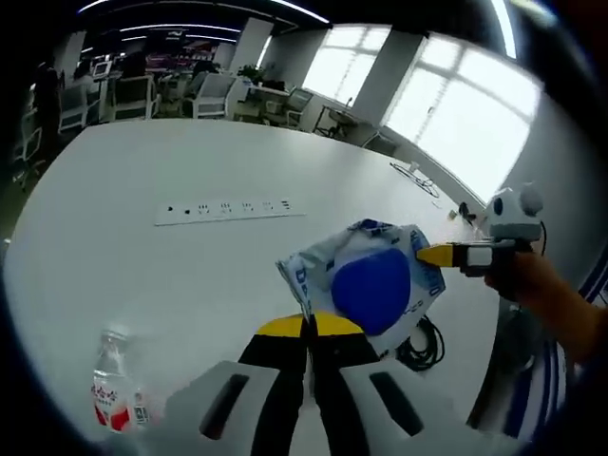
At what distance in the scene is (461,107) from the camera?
4.889 ft

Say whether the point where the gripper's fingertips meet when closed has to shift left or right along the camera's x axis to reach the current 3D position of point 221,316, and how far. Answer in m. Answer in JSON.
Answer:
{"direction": "left", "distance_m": 0.100}

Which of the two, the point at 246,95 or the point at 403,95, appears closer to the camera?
the point at 403,95

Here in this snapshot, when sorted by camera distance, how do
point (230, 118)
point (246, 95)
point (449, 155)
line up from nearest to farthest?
point (449, 155), point (230, 118), point (246, 95)

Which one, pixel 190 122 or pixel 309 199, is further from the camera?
pixel 190 122

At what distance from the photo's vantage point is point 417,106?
6.403ft

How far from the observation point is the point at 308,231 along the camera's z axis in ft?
1.233

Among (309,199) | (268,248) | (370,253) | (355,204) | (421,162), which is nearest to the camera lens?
(370,253)

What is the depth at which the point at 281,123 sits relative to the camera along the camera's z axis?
247.9cm

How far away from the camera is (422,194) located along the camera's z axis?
991mm

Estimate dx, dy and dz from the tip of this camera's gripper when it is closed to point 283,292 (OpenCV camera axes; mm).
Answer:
(-33, 39, 135)

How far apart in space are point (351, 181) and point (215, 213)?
474 mm

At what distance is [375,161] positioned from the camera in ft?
3.433

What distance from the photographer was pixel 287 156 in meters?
0.613

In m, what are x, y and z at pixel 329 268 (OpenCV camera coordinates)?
(0.014, 0.031, 0.142)

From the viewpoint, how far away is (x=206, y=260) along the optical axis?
0.246 m

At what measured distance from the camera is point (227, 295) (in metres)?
0.223

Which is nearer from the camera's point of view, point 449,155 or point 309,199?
point 309,199

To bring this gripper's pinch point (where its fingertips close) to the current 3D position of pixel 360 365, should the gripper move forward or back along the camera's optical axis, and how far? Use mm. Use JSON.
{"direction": "back", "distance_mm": 63}

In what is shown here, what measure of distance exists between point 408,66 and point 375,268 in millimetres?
3009

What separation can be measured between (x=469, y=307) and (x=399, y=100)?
107.13 inches

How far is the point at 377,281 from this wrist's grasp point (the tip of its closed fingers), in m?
0.068

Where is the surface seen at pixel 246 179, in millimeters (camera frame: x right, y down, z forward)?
(-144, -106, 430)

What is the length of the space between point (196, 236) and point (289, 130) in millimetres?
765

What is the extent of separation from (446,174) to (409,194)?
57.57 inches

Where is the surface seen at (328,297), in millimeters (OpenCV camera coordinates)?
(13, 50, 133)

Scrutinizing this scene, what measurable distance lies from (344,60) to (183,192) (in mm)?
3905
